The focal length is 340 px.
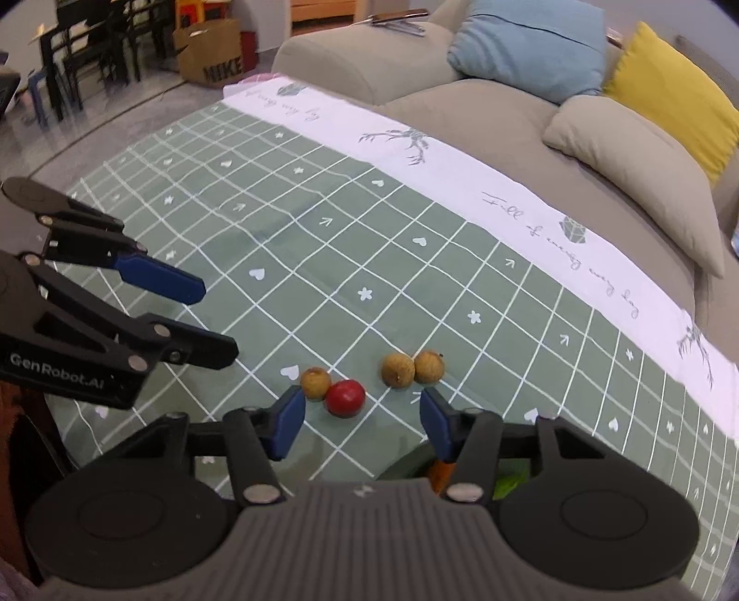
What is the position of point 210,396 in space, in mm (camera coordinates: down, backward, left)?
(68, -254, 125)

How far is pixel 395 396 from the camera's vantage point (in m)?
0.270

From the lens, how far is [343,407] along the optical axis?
24.6cm

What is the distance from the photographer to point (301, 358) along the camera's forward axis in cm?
28.0

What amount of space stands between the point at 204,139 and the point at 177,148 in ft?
0.150

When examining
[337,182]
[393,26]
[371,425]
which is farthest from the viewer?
[393,26]

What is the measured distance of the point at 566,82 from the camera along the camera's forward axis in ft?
2.051

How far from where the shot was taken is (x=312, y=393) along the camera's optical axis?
0.250m

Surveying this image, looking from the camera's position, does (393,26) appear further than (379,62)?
Yes

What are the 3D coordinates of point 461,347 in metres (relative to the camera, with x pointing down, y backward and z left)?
(0.031, -0.299, -0.085)

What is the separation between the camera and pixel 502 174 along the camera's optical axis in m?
0.465

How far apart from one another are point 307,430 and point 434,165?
385 millimetres

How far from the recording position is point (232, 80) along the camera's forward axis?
4.724 ft

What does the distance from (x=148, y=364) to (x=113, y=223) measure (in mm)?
107

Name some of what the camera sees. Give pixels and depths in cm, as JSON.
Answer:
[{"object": "brown fruit", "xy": [315, 383], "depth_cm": 25.0}, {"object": "small red fruit", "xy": [345, 398], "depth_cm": 24.6}, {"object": "cardboard box", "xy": [213, 60], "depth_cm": 130.0}]

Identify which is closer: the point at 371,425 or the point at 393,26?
the point at 371,425

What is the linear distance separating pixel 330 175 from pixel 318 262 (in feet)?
0.475

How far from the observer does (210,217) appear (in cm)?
35.5
